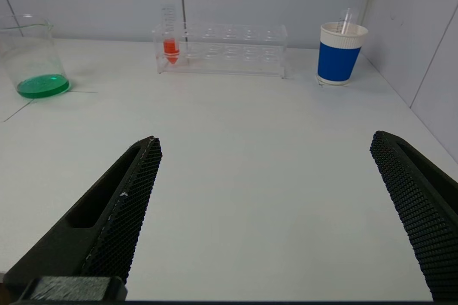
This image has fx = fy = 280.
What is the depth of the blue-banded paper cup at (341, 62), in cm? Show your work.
True size ≈ 8.9 cm
Endpoints: (339, 84), (344, 33)
Size in pixels = √((344 - 339)² + (84 - 33)²) = 51 px
Distance = focal length · true size / size in pixels = 280 · 8.9 / 51 = 48.9 cm
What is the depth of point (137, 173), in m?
0.099
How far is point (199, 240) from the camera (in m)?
0.245
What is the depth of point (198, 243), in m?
0.242
